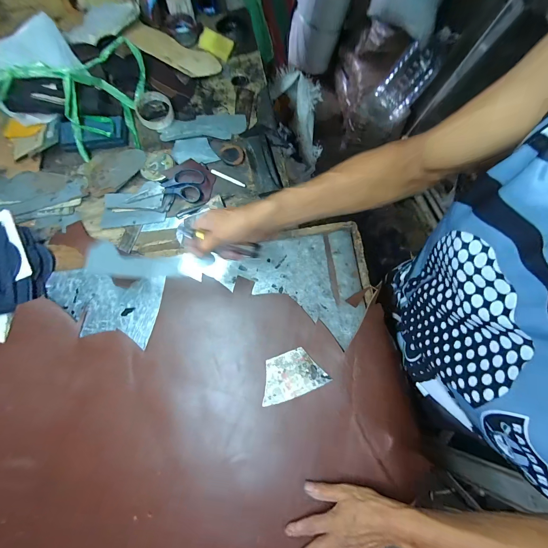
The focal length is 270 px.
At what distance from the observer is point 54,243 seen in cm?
58.5

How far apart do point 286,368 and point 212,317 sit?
0.164 metres

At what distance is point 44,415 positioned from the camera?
1.556 ft

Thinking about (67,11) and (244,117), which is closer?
(244,117)

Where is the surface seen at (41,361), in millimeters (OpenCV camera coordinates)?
(-420, 157, 495)

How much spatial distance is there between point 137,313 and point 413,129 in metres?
1.666

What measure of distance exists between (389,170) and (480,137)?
0.116 metres

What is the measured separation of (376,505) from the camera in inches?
15.02

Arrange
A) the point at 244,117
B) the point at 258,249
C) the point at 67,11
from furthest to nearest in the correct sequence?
the point at 67,11 > the point at 244,117 > the point at 258,249

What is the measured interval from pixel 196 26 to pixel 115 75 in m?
0.274

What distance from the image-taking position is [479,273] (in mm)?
253

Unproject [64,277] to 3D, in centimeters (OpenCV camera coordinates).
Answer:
(-41.9, 0.7, 54.7)

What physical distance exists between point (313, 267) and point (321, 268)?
0.016m

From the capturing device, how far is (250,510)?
0.428 meters

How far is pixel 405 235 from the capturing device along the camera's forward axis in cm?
150.3

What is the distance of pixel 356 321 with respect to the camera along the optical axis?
492 millimetres

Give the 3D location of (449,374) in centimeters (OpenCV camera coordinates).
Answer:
(20.0, 11.5, 31.2)

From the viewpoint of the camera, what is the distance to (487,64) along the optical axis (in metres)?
1.189

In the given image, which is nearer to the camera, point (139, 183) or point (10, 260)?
point (10, 260)

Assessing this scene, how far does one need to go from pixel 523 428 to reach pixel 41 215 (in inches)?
33.51

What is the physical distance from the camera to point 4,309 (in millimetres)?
498

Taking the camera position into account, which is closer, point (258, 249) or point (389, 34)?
point (258, 249)

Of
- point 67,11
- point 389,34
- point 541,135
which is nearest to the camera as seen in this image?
point 541,135
